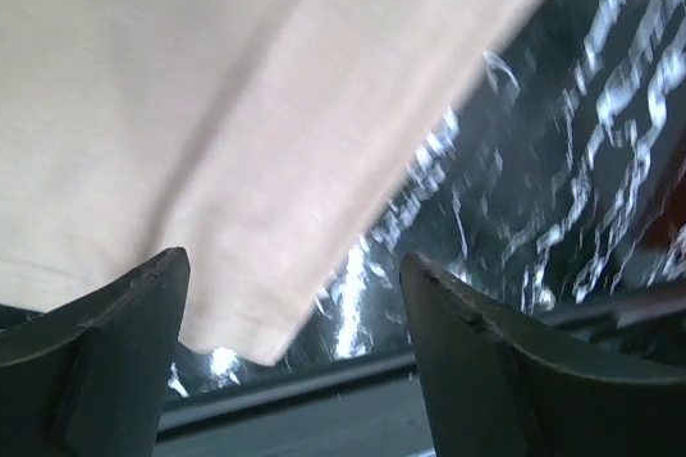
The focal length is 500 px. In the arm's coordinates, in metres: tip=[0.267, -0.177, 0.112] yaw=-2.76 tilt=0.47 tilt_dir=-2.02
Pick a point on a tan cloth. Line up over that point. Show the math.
Tan cloth: pixel (211, 69)
Going straight down, the gripper lands at: (220, 129)
Error right in the picture ≈ -0.002 m
Error up in the picture ≈ 0.028 m
Picture right, in the arm's axes = (cos(yaw), sin(yaw)) = (cos(-2.76), sin(-2.76)) = (-0.928, -0.372)
Picture up, in the arm's axes = (-sin(yaw), cos(yaw)) = (0.372, -0.928)
Move = error right × picture right + error up × picture up = -0.002 × (-0.928, -0.372) + 0.028 × (0.372, -0.928) = (0.012, -0.025) m
Target = tip + move = (0.267, -0.177) + (0.012, -0.025) = (0.279, -0.202) m
Length of the move = √(0.012² + (-0.025)²) = 0.028 m
Already lined up (within 0.02 m)? 0.028 ≥ 0.02, so no
